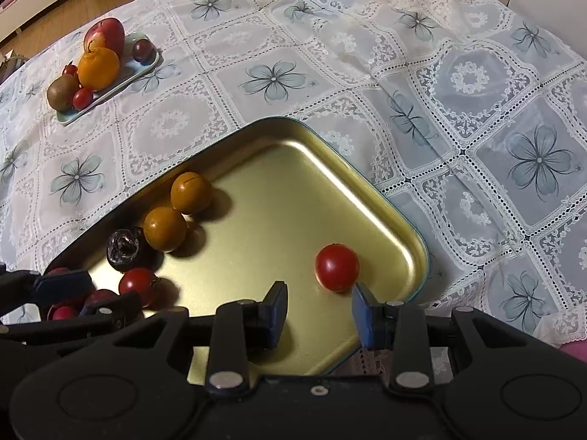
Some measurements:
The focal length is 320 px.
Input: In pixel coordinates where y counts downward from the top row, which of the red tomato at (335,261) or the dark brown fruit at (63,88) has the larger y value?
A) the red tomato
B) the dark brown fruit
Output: A
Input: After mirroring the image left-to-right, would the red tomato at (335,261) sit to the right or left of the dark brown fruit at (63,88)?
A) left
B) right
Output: A
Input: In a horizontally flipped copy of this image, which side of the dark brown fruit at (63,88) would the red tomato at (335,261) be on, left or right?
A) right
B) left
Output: B
